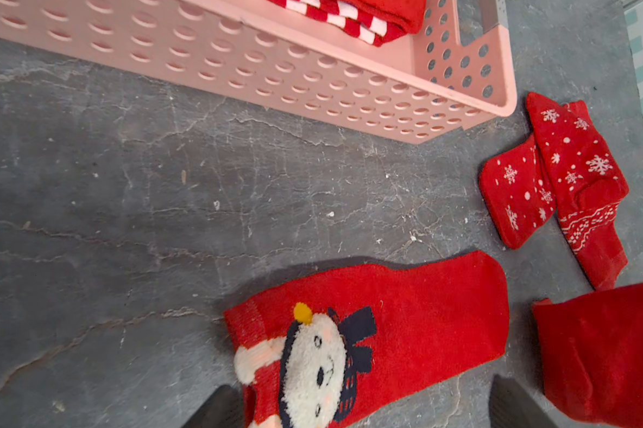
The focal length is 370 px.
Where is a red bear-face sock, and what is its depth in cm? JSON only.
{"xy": [378, 337], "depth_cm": 23.2}
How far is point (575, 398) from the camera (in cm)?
27.5
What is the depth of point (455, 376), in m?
0.27
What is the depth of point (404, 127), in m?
0.25
